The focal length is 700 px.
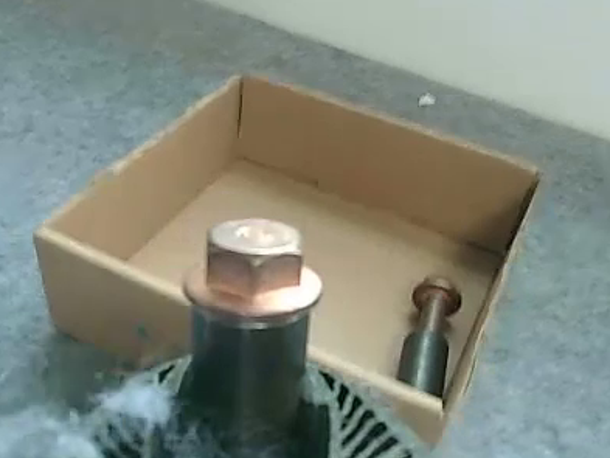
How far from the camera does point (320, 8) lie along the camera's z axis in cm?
49.9

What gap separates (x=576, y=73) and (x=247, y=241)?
1.277ft

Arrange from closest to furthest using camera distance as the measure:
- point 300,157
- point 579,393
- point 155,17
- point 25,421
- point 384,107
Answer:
point 25,421
point 579,393
point 300,157
point 384,107
point 155,17

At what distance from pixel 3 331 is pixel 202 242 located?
0.09 metres

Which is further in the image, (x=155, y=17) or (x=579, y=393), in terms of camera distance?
(x=155, y=17)

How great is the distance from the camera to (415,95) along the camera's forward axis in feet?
1.52

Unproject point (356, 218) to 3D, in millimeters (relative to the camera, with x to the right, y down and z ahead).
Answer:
(26, -5, 353)

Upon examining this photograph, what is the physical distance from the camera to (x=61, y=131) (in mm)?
393

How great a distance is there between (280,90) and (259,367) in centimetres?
26.0

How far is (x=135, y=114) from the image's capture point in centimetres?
41.5

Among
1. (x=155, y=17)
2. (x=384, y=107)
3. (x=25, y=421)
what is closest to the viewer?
(x=25, y=421)

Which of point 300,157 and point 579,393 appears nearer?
point 579,393

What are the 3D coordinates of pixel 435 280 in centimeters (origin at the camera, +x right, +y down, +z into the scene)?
(5.5, 2.2, 29.6)

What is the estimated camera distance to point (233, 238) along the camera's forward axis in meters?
0.10

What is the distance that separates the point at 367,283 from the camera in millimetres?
317

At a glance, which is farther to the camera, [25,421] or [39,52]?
[39,52]

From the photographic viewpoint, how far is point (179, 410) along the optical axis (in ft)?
0.35

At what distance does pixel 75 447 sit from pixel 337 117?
264mm

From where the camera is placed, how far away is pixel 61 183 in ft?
1.16

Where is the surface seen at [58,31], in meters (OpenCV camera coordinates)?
(-0.173, -0.138, 0.491)

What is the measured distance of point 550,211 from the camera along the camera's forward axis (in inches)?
14.94

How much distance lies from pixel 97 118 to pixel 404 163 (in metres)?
0.19

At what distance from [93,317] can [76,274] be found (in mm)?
21
